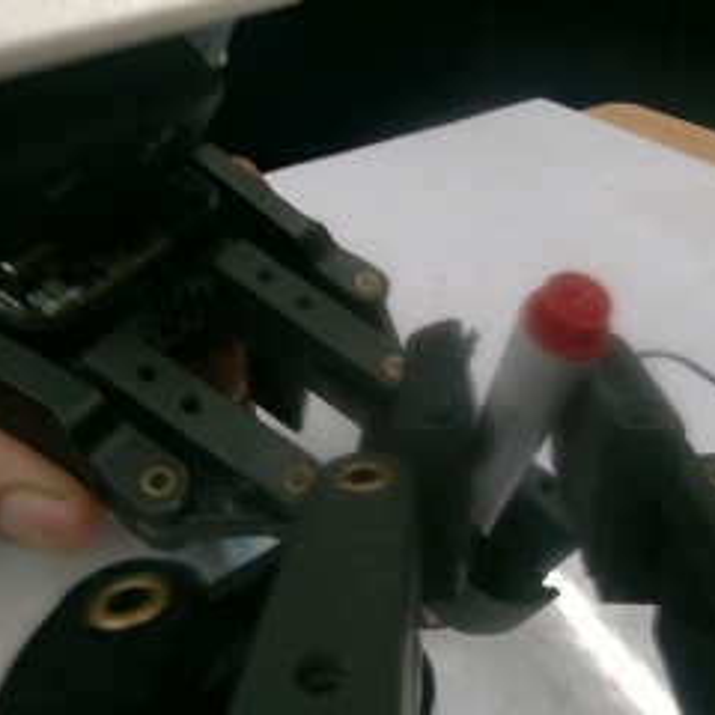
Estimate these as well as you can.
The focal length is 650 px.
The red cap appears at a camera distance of seventy-seven millimetres.
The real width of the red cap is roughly eleven millimetres.
